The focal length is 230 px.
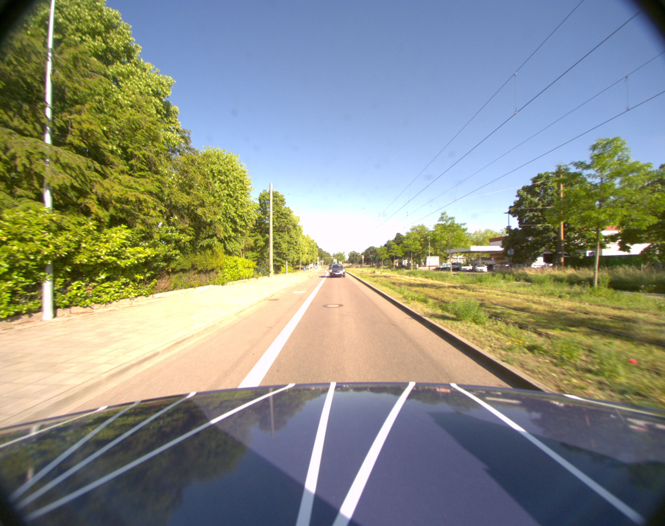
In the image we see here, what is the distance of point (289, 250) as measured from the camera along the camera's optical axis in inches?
1184

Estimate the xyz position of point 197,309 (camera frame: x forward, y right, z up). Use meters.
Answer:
(8.36, -4.87, -1.56)

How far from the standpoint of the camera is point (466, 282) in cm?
1808

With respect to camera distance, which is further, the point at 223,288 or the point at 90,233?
the point at 223,288

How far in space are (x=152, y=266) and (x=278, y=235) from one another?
68.8 feet

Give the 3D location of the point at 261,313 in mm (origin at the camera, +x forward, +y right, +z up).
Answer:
(8391, -2597, -1716)

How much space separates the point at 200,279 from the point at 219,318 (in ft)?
24.3

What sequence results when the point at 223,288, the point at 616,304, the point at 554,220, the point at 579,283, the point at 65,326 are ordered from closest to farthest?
1. the point at 65,326
2. the point at 616,304
3. the point at 554,220
4. the point at 223,288
5. the point at 579,283

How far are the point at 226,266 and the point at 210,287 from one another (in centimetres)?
203

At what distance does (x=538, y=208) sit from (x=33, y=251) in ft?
123

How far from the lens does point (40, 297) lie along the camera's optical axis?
584cm

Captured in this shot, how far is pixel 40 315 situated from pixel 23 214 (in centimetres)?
260

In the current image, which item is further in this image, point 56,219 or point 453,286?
point 453,286

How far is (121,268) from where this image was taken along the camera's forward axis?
24.2ft

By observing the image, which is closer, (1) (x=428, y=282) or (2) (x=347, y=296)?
(2) (x=347, y=296)

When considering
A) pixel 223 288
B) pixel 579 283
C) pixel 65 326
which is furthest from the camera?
pixel 579 283

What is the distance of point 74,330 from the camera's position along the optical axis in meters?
5.59

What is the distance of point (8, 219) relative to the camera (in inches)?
196

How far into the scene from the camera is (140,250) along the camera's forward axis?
816 centimetres

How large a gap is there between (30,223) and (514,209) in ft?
125

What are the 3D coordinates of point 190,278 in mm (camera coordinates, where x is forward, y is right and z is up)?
(12289, -7533, -694)

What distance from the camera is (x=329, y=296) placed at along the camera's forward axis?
12.2 metres

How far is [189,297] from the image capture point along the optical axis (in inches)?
436
